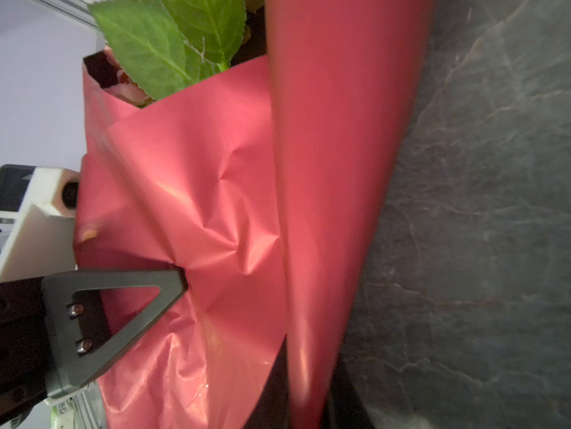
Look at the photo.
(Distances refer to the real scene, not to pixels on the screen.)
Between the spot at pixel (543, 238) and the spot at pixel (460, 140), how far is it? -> 1.4 inches
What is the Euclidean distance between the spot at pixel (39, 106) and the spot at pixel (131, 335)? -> 24.3 inches
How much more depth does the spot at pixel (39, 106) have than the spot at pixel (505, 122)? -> 18.3 inches
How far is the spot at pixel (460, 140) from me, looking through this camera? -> 3.1 inches
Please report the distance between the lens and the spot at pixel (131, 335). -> 6.2 inches
